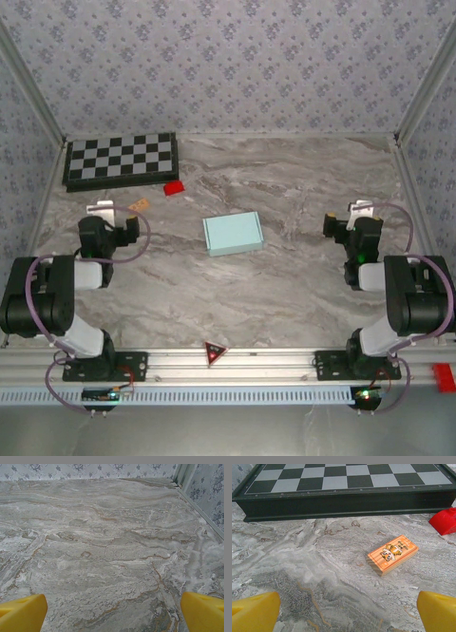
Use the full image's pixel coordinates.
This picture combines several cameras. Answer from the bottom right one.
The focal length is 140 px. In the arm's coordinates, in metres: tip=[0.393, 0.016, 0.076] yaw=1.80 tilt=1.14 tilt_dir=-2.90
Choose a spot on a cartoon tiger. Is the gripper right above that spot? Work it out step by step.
Cartoon tiger: pixel (392, 554)
Spot straight below the gripper: (348, 620)
Error right in the image ≈ 0.054 m
Error up in the image ≈ 0.069 m
Image right, in the arm's axes = (cos(yaw), sin(yaw)) = (cos(1.80), sin(1.80)) = (-0.227, 0.974)
Image up, in the arm's axes = (-sin(yaw), cos(yaw)) = (-0.974, -0.227)
Move = error right · image right + error up · image up = 0.054 · (-0.227, 0.974) + 0.069 · (-0.974, -0.227) = (-0.079, 0.037) m
New position = tip + move = (0.393, 0.016) + (-0.079, 0.037) = (0.314, 0.053) m
Length of the move = √((-0.079)² + 0.037²) = 0.087 m
Lined up (within 0.02 m)? 0.087 ≥ 0.02, so no
